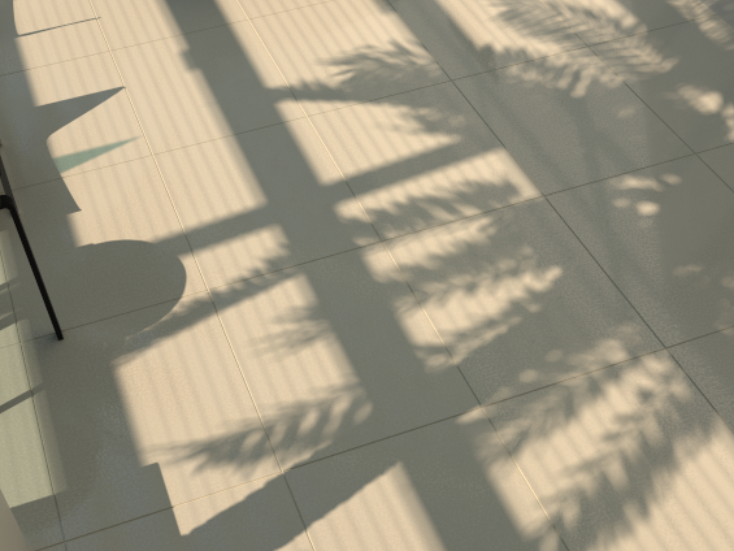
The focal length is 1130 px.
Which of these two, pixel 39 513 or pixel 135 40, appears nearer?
pixel 39 513

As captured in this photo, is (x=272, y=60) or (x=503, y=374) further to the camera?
(x=272, y=60)

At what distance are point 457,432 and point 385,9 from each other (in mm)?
3361

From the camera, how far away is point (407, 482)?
13.6ft

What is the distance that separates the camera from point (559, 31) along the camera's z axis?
656cm

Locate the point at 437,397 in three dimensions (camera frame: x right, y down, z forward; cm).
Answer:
(28, 48, 447)

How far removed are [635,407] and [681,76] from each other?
2.46m

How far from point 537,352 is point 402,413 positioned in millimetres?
637

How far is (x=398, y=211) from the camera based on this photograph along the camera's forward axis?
5400mm

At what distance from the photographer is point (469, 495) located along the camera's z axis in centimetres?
407

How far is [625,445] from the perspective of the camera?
13.8ft

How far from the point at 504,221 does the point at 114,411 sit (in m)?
1.97

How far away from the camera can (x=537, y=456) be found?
13.7 ft

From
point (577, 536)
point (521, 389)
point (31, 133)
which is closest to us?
point (577, 536)

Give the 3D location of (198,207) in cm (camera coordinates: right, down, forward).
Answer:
(-81, -32, 553)

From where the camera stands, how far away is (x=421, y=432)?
14.2 ft

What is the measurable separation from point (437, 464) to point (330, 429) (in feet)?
1.49

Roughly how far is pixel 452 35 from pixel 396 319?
2378 mm

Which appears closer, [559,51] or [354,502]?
[354,502]

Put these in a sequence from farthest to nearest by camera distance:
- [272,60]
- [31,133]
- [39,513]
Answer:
[272,60], [31,133], [39,513]

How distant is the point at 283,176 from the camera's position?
18.6ft

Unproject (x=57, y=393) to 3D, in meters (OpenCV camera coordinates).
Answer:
(-1.25, 0.48, 4.64)

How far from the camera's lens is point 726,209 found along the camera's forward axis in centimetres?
524
